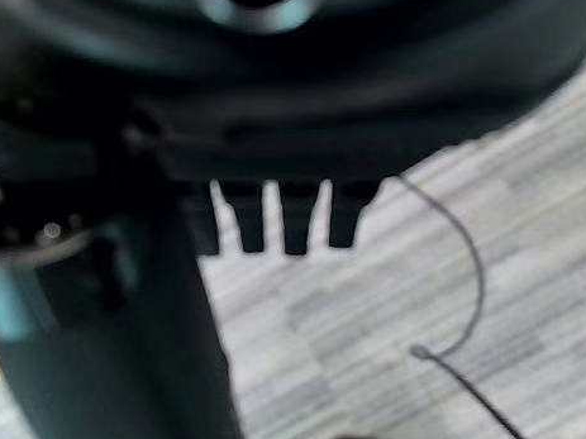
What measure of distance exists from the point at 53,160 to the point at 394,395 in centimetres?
62.0

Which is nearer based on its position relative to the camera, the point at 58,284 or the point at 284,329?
the point at 58,284

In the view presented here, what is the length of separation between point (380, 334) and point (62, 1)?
613mm

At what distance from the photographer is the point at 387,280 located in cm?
61.9

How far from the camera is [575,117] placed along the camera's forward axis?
64.5cm

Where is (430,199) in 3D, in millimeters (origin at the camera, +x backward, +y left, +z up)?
(-646, -231, 33)

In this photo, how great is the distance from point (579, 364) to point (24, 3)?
71.9 centimetres

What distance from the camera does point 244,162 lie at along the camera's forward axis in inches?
2.50

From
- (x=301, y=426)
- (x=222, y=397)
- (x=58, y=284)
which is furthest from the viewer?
(x=301, y=426)

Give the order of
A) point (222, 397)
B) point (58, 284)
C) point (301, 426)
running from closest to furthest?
point (58, 284), point (222, 397), point (301, 426)

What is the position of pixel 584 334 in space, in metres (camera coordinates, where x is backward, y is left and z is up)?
(-0.556, -0.438, -0.173)

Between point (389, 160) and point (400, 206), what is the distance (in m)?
0.61

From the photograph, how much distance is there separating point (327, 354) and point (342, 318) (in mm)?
64

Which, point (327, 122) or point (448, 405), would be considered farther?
point (448, 405)

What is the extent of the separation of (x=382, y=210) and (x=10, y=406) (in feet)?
2.48

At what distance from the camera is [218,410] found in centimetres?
7.0

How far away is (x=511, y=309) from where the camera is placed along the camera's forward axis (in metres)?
0.58

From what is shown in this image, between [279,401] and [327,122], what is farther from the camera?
[279,401]

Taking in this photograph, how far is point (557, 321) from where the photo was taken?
1.856 feet

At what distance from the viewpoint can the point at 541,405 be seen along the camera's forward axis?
0.54 metres

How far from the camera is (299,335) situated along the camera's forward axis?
59.5 centimetres

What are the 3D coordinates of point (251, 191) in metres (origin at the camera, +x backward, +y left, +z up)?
(-0.102, 0.011, 0.007)

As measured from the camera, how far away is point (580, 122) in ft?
2.10
